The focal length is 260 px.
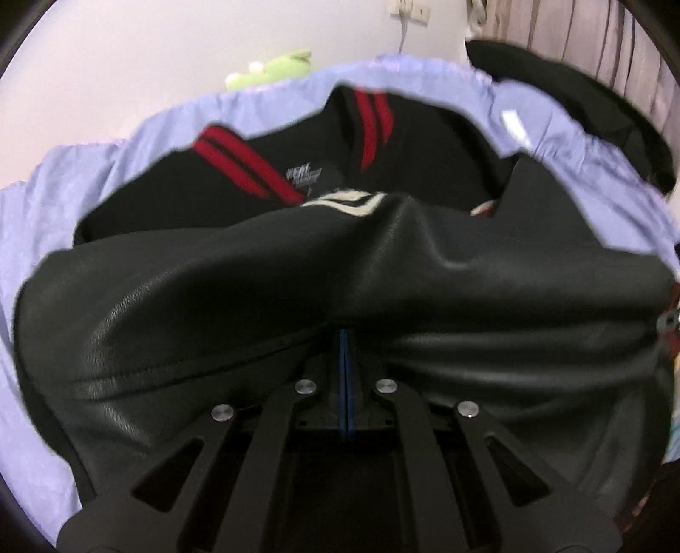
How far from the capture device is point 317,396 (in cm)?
7.6

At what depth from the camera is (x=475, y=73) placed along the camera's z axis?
1.322 ft

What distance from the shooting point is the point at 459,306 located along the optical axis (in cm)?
10.3

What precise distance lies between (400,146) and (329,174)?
6.0 centimetres

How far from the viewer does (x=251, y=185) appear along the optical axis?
0.164 m

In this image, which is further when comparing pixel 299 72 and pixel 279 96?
pixel 299 72

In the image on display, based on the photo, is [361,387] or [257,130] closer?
[361,387]

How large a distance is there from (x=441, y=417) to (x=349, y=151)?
18.6cm

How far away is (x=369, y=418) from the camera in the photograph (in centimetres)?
6.8

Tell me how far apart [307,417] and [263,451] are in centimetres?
2.0

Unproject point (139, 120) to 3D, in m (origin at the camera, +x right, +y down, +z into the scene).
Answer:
(-0.462, -0.361, 0.395)

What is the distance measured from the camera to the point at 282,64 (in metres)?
0.421

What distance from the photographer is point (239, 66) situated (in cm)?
43.9

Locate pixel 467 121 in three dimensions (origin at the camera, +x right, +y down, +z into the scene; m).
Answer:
(0.117, -0.140, 0.186)

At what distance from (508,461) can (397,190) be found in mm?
170

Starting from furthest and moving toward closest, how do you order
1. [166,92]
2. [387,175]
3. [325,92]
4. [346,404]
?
[166,92], [325,92], [387,175], [346,404]

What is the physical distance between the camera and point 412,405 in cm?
6.9
